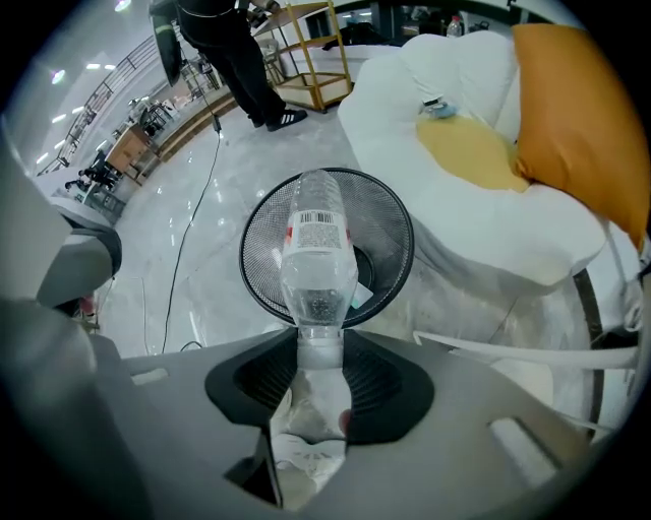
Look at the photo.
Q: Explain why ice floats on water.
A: Ice floats because water expands as it freezes, making ice less dense than liquid water.
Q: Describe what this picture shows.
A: A gripper holds a clear plastic bottle above a black mesh bin, with a white sofa and an orange cushion to the right and a person in dark clothes standing in the background.
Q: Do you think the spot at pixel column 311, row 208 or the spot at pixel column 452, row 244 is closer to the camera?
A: spot at pixel column 311, row 208
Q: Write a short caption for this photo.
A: Gripper holding a bottle over a bin
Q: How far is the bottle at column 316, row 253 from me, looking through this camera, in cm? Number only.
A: 12
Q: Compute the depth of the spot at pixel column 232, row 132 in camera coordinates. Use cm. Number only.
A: 100
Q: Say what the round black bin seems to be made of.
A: Metal mesh
